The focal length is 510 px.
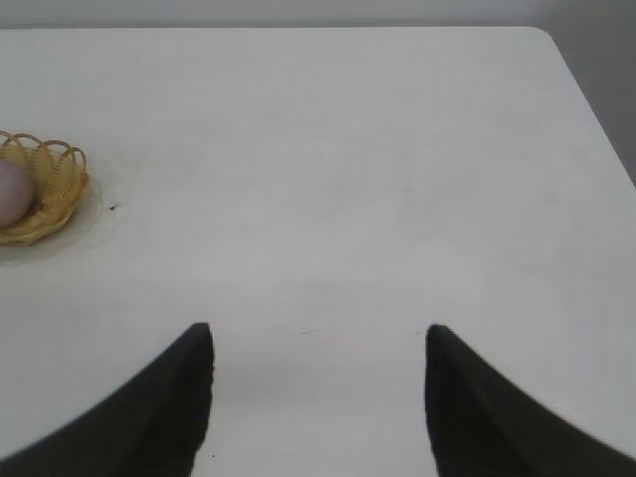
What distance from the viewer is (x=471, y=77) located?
0.530m

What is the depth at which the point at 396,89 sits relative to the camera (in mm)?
516

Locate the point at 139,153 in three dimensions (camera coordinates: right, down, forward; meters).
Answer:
(-0.161, -0.066, 0.455)

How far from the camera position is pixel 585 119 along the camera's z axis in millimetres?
493

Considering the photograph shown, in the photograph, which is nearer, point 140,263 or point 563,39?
point 140,263

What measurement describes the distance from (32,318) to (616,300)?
1.327 ft

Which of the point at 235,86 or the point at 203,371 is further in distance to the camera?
the point at 235,86

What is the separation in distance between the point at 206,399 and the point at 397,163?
1.181ft

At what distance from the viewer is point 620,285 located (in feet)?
1.216

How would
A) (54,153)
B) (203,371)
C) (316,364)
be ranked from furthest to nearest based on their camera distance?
1. (54,153)
2. (316,364)
3. (203,371)

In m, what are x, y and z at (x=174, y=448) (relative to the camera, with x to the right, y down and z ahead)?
(-0.026, 0.040, 0.093)

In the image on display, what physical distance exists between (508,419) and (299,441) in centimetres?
23.8

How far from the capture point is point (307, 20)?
622 millimetres

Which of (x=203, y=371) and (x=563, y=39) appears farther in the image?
(x=563, y=39)

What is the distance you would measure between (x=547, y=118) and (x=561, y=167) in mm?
69

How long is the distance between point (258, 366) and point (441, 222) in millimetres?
183

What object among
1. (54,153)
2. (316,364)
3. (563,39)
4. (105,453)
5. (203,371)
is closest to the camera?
(105,453)

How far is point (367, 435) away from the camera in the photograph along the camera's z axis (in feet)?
0.978

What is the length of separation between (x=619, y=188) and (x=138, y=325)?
1.308 ft

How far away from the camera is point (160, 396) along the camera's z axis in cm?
8.7

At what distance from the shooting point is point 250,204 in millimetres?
416

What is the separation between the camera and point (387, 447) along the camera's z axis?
0.294m

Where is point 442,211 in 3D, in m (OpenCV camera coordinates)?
(0.099, -0.013, 0.414)
